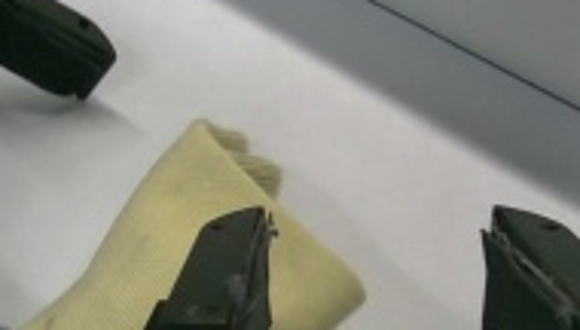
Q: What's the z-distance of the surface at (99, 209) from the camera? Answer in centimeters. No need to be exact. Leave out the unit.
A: 18
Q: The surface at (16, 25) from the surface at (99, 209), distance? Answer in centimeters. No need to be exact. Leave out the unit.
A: 5
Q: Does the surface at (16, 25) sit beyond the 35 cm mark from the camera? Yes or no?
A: No
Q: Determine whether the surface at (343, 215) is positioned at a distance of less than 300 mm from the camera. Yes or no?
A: Yes
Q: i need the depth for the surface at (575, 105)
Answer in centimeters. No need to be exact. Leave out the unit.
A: 18
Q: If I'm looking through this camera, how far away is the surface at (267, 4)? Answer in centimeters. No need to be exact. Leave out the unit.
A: 22
